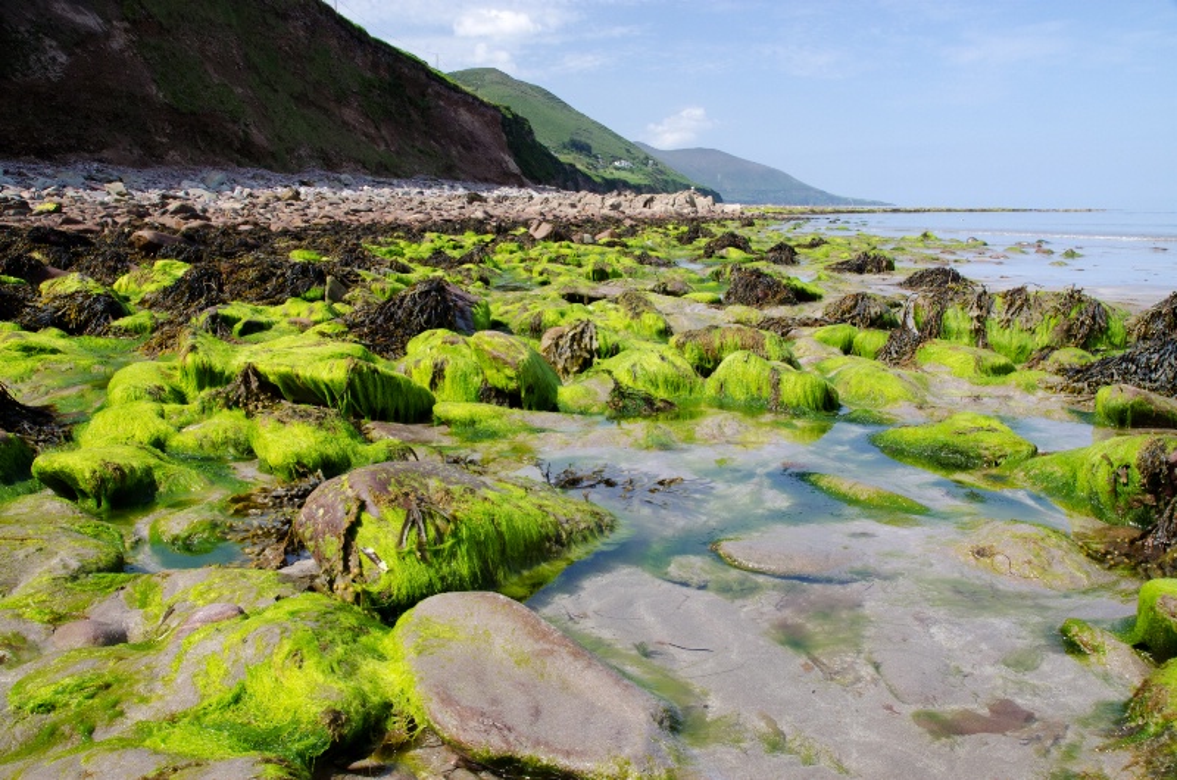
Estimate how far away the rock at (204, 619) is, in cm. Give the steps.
Endpoints: (173, 638), (244, 610)
Actual size ≈ 30.5 cm
Size in pixels = sqrt((244 - 173)^2 + (638 - 610)^2) = 76 px
Focal length ≈ 740 px
Distance from the camera = focal length * actual size / size in pixels = 740 * 30.5 / 76 = 297.0 cm
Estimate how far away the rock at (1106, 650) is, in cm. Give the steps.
Endpoints: (1062, 625), (1147, 676)
Actual size ≈ 40.5 cm
Size in pixels = sqrt((1147 - 1062)^2 + (676 - 625)^2) = 99 px
Distance from the camera = focal length * actual size / size in pixels = 740 * 40.5 / 99 = 302.7 cm
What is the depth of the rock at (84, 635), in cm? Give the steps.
Endpoints: (51, 637), (127, 632)
Actual size ≈ 30.1 cm
Size in pixels = sqrt((127 - 51)^2 + (637 - 632)^2) = 76 px
Distance from the camera = focal length * actual size / size in pixels = 740 * 30.1 / 76 = 293.1 cm
